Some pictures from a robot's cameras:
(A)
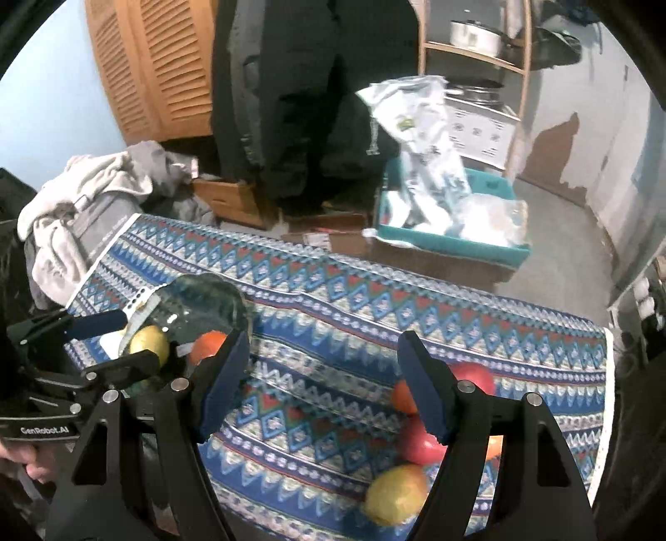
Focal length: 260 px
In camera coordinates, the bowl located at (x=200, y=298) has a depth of 391 mm.
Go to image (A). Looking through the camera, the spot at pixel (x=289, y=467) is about 231 mm away.
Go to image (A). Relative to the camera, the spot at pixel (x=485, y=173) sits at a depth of 560 mm.
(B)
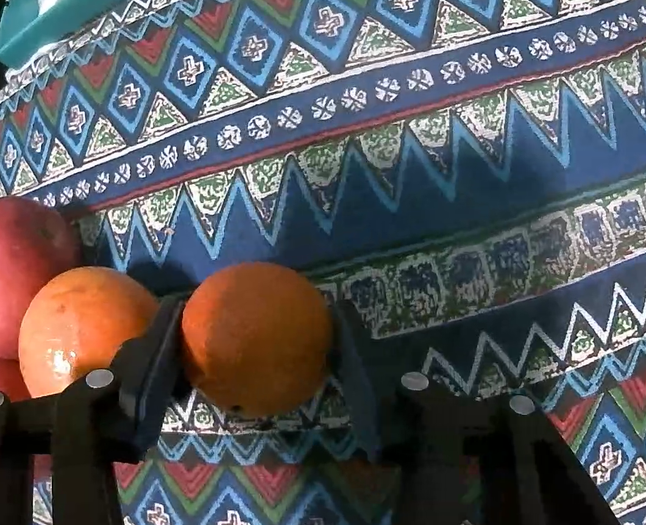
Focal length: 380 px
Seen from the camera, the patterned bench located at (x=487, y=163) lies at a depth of 126 mm.
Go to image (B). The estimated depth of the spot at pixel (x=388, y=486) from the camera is 116 mm.
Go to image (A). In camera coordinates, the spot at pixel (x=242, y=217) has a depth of 968 mm.
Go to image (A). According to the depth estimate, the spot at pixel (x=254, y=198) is 863 mm from the camera.
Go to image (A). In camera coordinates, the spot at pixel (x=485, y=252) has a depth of 447 mm.
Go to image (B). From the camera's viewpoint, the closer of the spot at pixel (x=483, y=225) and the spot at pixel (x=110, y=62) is the spot at pixel (x=483, y=225).
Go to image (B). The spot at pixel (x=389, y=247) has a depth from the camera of 133 mm.
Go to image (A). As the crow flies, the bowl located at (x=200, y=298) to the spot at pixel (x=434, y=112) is 607 mm.
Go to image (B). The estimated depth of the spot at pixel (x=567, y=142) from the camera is 117 mm.
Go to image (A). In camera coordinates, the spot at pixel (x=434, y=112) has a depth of 457 mm.
